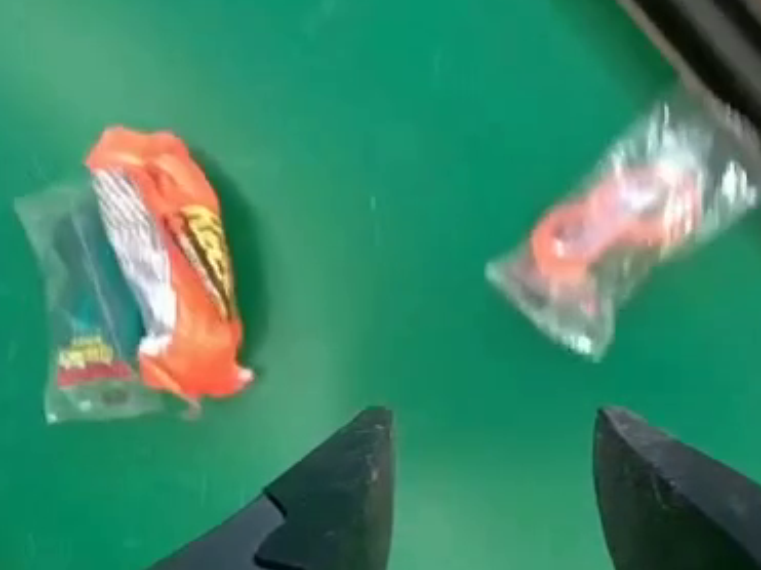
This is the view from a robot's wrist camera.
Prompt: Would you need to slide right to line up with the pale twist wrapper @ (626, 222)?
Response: Yes.

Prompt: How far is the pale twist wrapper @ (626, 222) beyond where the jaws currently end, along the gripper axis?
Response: 0.081 m.

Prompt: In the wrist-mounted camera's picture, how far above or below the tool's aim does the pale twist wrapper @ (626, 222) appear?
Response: Up by 0.021 m.

